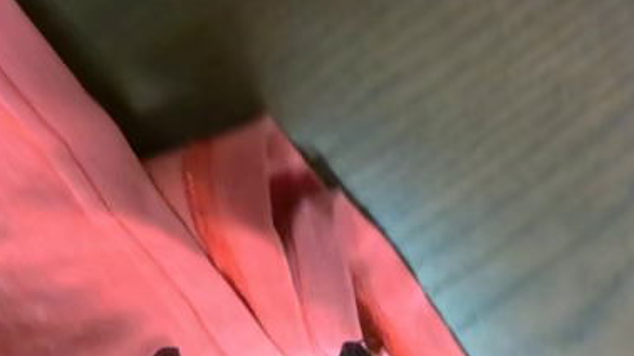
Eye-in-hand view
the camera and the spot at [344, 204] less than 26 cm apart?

Yes

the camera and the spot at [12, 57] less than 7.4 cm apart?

No

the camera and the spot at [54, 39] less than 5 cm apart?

No

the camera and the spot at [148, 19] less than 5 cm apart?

No

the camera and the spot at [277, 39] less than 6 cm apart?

No

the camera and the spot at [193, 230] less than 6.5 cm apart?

No

